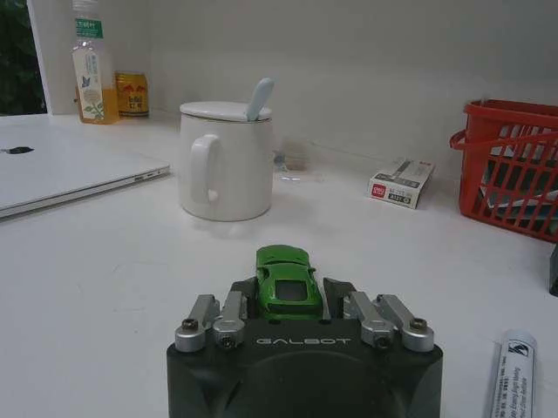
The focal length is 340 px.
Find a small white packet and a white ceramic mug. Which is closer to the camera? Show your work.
Small white packet: at (401, 183), depth ≈ 38.0 cm
White ceramic mug: at (224, 160), depth ≈ 27.8 cm
Depths: 27.8 < 38.0
Closer to the camera: white ceramic mug
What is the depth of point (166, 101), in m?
0.799
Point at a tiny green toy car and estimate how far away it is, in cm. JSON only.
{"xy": [287, 280], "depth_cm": 19.8}
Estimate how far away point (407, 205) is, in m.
0.372
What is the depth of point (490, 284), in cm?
24.9
